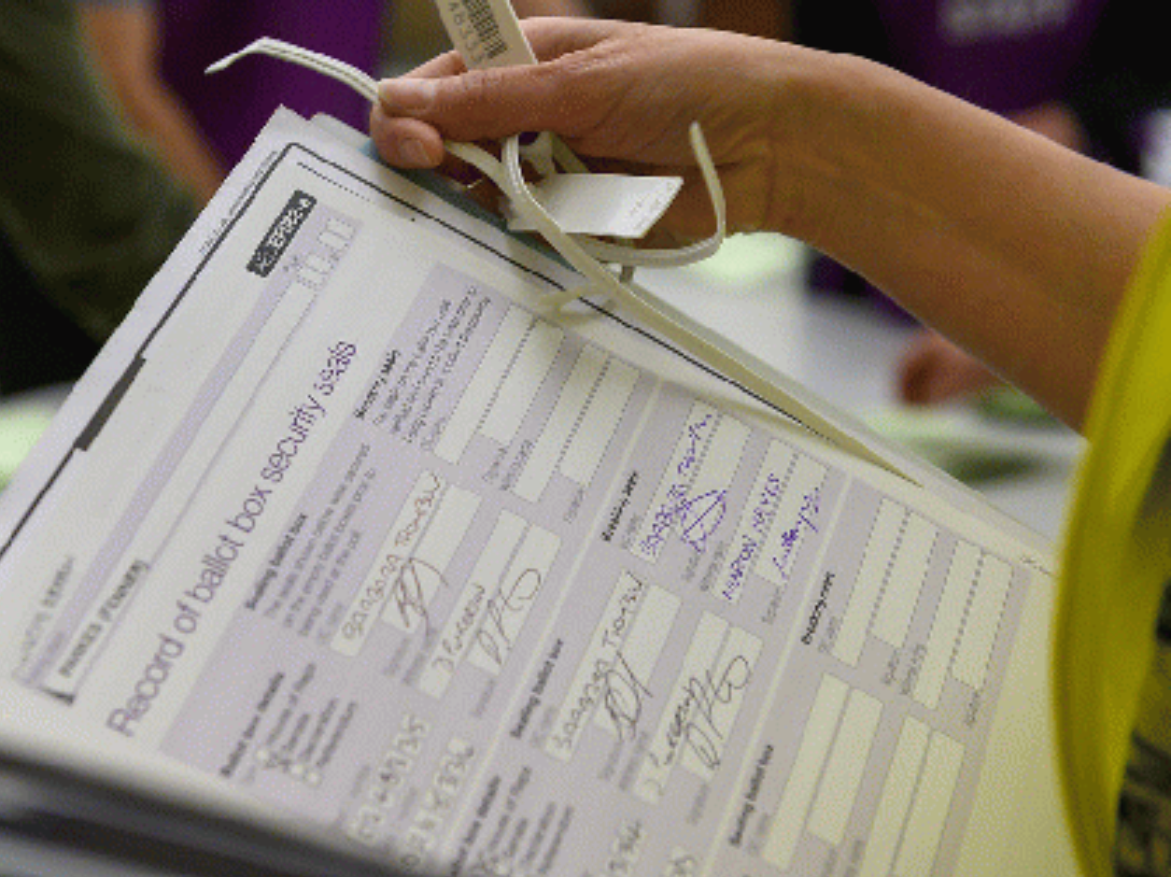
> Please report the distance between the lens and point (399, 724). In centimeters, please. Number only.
52.8
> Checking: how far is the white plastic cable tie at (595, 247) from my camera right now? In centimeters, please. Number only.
60.5
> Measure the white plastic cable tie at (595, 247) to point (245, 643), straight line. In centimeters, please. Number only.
17.2
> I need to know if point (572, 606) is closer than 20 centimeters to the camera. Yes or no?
no
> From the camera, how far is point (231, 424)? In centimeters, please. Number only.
54.7
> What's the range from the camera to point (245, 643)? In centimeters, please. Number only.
52.5
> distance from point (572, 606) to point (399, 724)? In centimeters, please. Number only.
6.3
